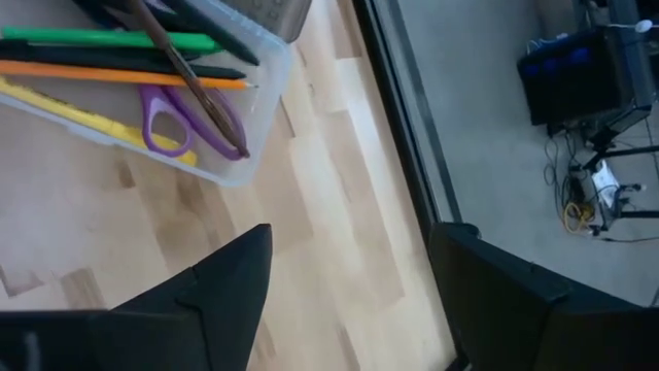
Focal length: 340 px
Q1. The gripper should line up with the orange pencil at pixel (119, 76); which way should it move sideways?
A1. Left.

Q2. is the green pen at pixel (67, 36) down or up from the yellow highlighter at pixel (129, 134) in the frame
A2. Up.

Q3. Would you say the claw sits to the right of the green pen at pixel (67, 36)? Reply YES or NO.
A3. YES.

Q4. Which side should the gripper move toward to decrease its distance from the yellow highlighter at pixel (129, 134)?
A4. Left.

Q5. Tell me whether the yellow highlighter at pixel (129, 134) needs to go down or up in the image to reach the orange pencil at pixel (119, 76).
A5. Up.

